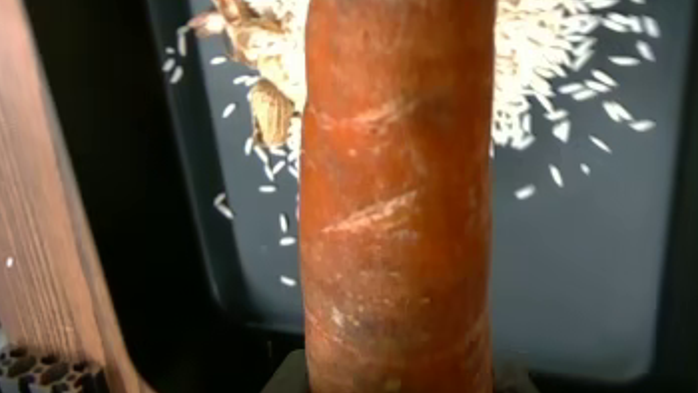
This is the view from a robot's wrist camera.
Which one is closer up, pixel x=553, y=344 or pixel x=14, y=56?
A: pixel x=14, y=56
B: pixel x=553, y=344
B
Which one is closer up, pixel x=655, y=46 or pixel x=64, y=198?
A: pixel x=64, y=198
B: pixel x=655, y=46
B
Which one is closer up, pixel x=30, y=282 or pixel x=290, y=50?
A: pixel x=290, y=50
B: pixel x=30, y=282
A
